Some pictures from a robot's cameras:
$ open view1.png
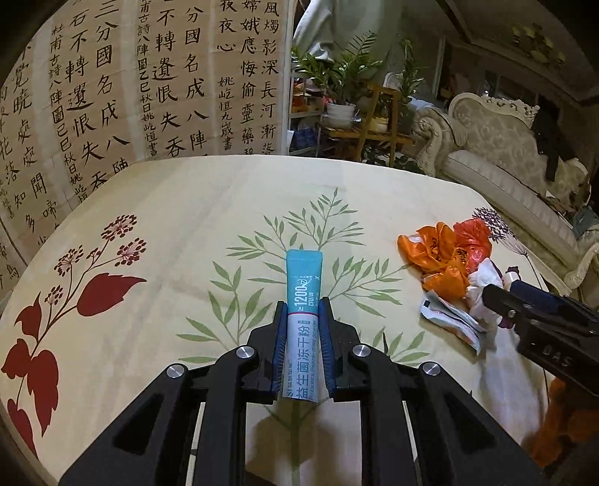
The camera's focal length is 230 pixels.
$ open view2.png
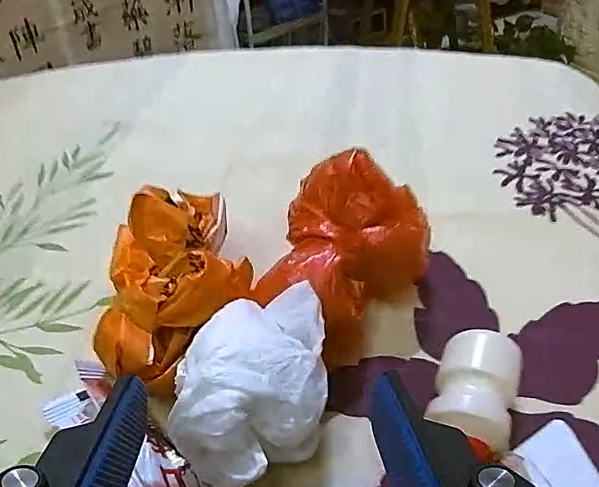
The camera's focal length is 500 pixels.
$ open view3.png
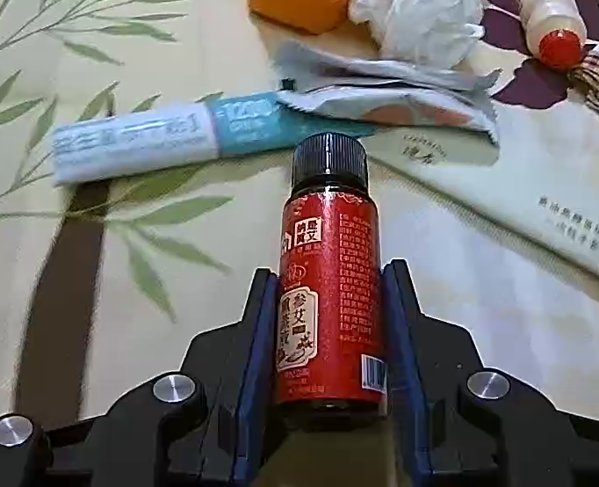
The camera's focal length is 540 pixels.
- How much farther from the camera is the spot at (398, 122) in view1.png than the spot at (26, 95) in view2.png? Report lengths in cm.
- 71.6 centimetres.
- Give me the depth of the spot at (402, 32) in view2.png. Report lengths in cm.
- 109.7 centimetres.
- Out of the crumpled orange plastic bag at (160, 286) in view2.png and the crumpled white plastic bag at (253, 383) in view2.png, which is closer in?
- The crumpled white plastic bag.
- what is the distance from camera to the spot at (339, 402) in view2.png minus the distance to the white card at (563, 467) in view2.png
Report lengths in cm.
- 3.3 centimetres.
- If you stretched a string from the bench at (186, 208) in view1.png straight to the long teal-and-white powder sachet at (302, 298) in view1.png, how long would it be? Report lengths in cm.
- 20.6 centimetres.
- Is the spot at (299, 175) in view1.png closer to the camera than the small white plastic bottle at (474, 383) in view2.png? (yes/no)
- No.
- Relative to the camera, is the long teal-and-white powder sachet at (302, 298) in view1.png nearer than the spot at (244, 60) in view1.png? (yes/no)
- Yes.
